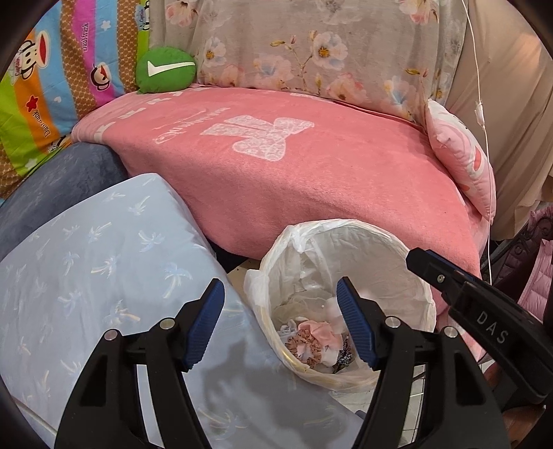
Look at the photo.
i need the depth for the point at (386, 184)
Report lengths in inches. Roughly is fine.
=> 15 inches
I need to know: is the point at (285, 110) over 11 inches from the camera? Reply YES or NO.
=> YES
Check whether the distance from the camera to the pink blanket at (311, 180) is below 30 inches. Reply YES or NO. Don't guess: give "not visible" if it isn't shown.
=> YES
